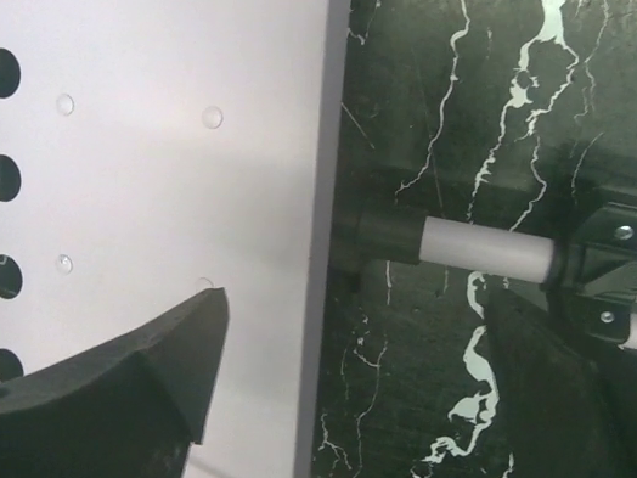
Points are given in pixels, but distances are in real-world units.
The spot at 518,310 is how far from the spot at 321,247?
Approximately 8.3 centimeters
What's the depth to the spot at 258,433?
Approximately 20.9 centimeters
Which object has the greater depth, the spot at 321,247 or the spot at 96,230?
The spot at 96,230
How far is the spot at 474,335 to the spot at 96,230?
Approximately 18.3 centimeters
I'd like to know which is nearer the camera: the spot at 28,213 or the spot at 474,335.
The spot at 28,213
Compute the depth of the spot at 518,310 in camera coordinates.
Approximately 11.6 centimeters
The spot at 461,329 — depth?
Approximately 26.6 centimeters
